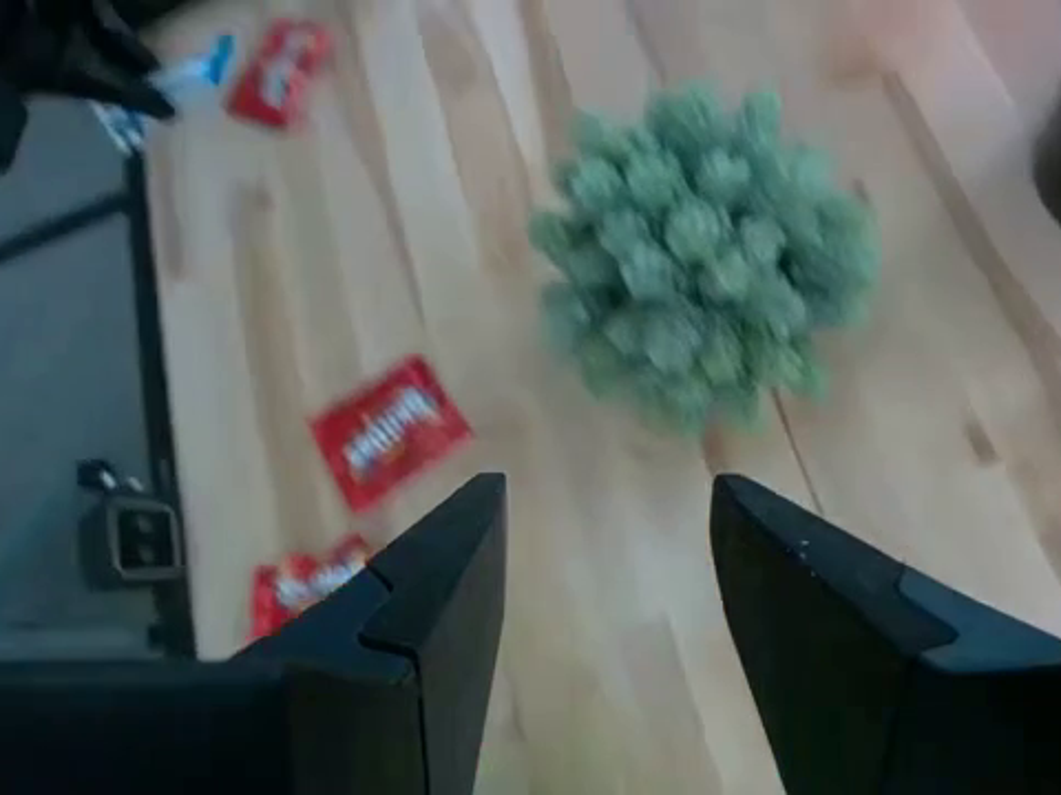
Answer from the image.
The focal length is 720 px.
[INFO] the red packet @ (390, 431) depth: 42 cm
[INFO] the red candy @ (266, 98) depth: 51 cm
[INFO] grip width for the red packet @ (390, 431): 8 cm
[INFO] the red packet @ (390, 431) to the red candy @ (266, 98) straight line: 27 cm
